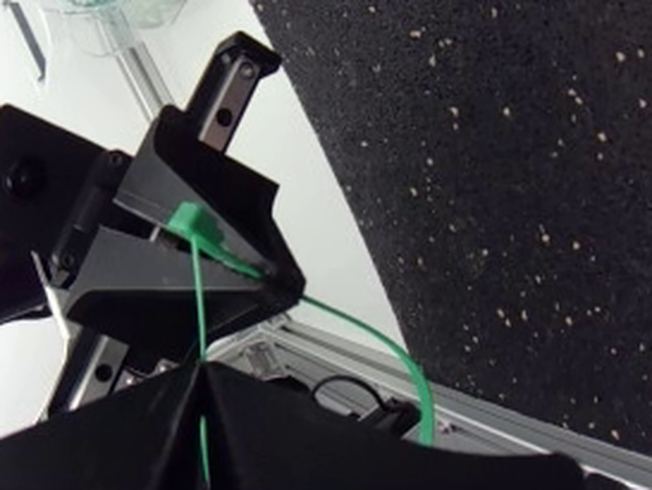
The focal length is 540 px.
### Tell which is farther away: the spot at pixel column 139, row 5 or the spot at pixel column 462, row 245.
spot at pixel column 139, row 5

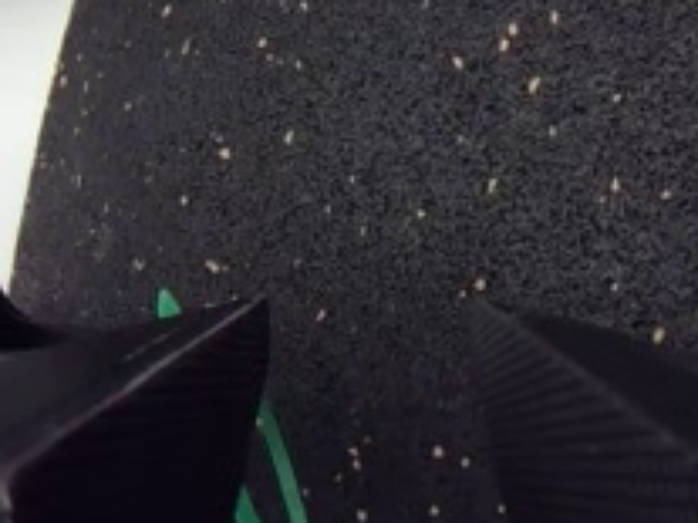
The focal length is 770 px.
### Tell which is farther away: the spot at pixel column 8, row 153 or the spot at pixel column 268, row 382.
spot at pixel column 8, row 153

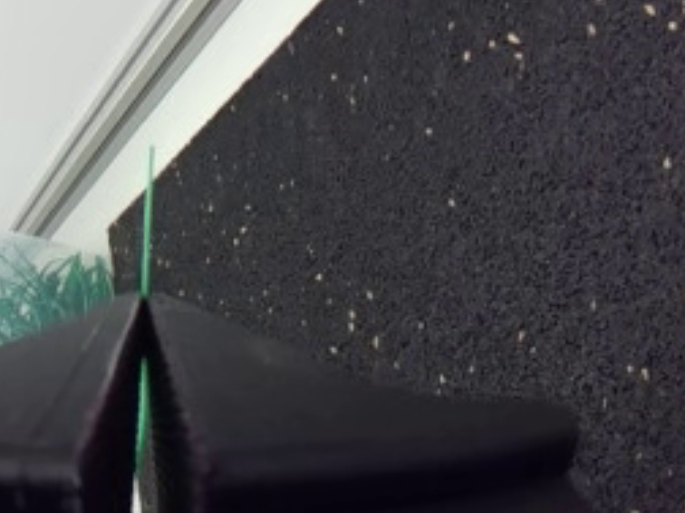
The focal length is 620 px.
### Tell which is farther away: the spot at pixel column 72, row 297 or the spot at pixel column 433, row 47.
spot at pixel column 72, row 297

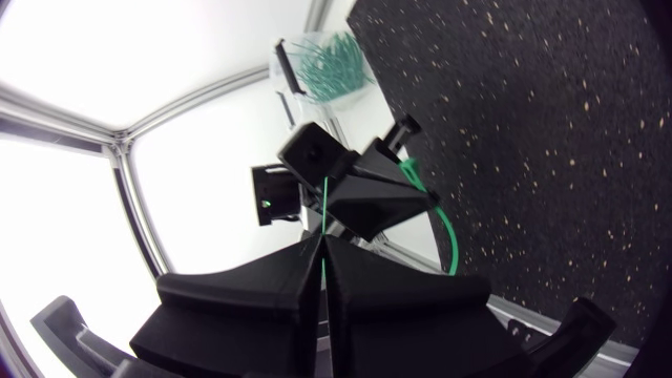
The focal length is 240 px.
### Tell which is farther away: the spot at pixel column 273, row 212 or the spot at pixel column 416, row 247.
spot at pixel column 416, row 247

